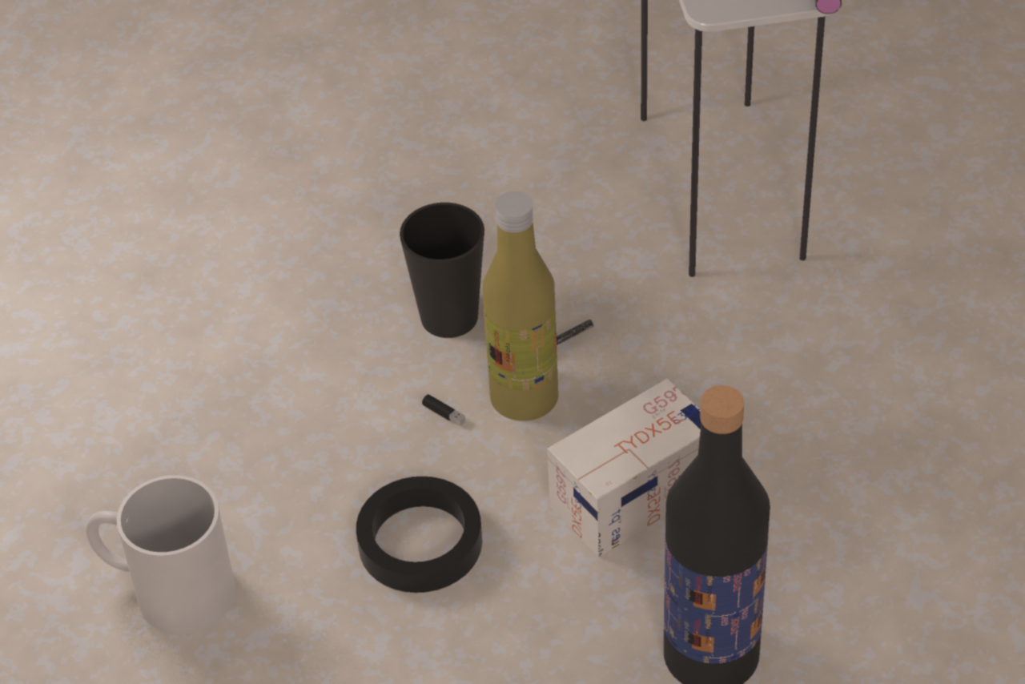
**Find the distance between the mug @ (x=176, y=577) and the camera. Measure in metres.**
1.77 m

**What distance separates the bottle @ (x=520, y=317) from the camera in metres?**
1.86 m

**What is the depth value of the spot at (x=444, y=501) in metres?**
1.89 m

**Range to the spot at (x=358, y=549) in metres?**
1.87 m

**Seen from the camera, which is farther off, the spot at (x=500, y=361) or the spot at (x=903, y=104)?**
The spot at (x=903, y=104)

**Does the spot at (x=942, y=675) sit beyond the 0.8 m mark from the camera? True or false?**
True

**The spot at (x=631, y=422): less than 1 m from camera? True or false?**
False

